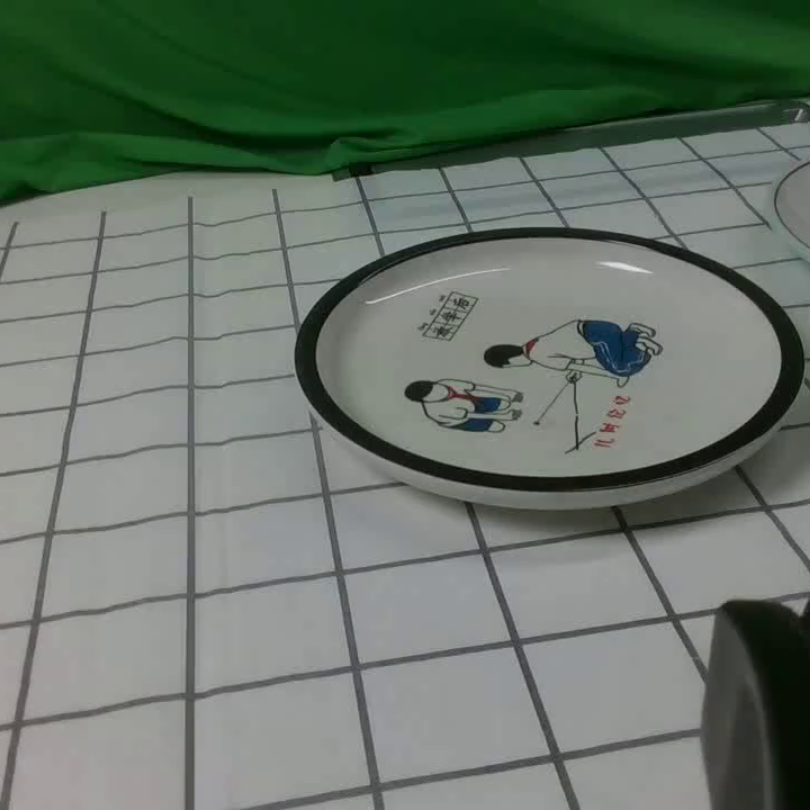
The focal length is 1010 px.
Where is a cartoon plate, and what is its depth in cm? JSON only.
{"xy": [546, 367], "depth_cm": 39.8}
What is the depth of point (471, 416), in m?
0.374
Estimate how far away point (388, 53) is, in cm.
58.4
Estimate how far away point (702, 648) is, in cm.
28.7
